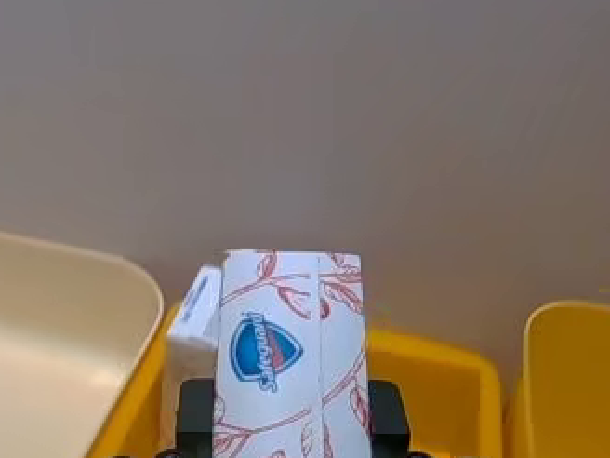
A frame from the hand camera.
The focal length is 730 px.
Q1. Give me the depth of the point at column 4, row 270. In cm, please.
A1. I'd estimate 44.1 cm.

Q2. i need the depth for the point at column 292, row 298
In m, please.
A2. Maybe 0.166 m.

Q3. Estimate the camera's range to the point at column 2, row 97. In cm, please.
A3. It's 38.7 cm away.

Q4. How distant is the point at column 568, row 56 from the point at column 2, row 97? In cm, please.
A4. They're about 28.2 cm apart.

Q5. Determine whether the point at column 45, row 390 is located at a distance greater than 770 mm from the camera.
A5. no

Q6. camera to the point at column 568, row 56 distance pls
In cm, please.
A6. 31.9 cm from the camera.

